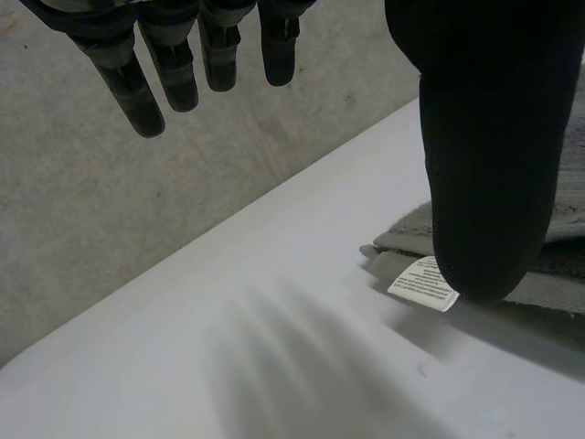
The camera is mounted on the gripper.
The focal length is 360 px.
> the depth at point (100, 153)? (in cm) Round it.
Looks like 57 centimeters.
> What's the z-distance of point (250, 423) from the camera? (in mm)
Roughly 247 millimeters.
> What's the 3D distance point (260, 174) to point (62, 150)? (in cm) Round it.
roughly 32 centimeters
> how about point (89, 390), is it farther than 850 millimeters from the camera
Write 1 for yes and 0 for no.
0
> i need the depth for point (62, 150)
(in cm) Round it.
Around 55 centimeters.
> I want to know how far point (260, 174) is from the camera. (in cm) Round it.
It's about 68 centimeters away.
